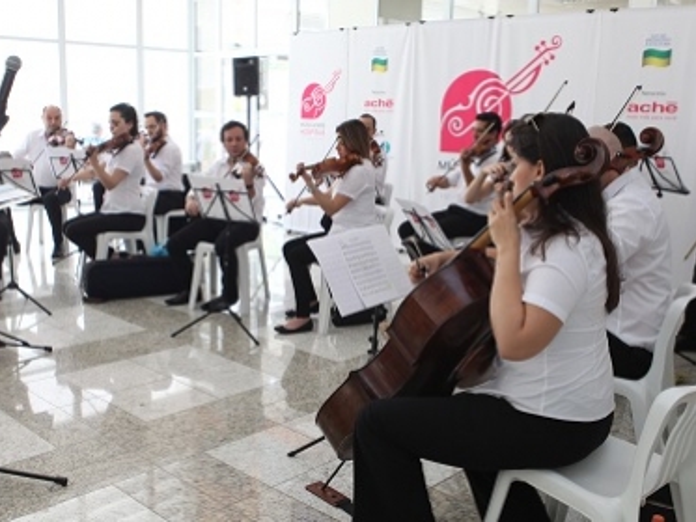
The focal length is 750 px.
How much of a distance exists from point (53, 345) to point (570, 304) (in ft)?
11.0

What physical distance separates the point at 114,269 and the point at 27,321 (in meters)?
0.70

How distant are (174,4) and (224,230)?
275 inches

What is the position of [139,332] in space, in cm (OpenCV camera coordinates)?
(-125, 43, 448)

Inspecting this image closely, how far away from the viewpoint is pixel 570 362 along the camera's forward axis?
173 cm

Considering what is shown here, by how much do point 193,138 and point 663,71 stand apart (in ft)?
24.0

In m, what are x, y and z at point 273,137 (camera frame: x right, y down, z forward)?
(-1.02, -1.70, 10.27)

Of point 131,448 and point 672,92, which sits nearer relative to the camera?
point 131,448

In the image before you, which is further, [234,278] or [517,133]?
[234,278]

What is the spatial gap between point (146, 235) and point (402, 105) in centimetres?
285

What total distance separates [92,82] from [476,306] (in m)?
9.72

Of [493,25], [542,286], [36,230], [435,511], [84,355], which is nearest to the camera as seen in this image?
[542,286]

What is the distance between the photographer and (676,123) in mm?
5569

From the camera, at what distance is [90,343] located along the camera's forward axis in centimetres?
423

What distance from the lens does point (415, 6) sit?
8370 millimetres

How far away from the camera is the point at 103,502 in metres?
2.49

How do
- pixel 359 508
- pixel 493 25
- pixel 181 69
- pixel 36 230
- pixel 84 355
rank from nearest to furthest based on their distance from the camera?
pixel 359 508 < pixel 84 355 < pixel 493 25 < pixel 36 230 < pixel 181 69

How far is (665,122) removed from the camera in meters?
5.63

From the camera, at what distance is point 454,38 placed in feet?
22.0

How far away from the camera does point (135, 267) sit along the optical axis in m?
5.23

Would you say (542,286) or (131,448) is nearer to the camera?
(542,286)

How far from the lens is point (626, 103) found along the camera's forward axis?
5579 mm

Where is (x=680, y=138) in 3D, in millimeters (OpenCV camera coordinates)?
(2433, -895, 5546)
